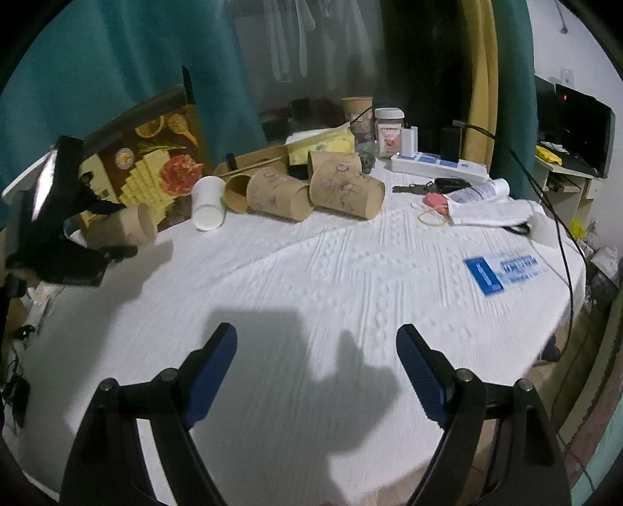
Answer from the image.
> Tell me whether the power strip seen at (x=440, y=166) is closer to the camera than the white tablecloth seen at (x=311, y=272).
Nope
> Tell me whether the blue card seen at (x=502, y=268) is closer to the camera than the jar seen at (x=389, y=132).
Yep
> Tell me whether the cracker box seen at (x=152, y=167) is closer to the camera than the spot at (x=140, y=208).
Nope
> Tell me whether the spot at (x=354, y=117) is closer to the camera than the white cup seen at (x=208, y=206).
Nope
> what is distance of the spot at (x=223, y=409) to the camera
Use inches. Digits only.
6.2
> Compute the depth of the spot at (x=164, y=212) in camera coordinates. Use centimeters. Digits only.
40.5
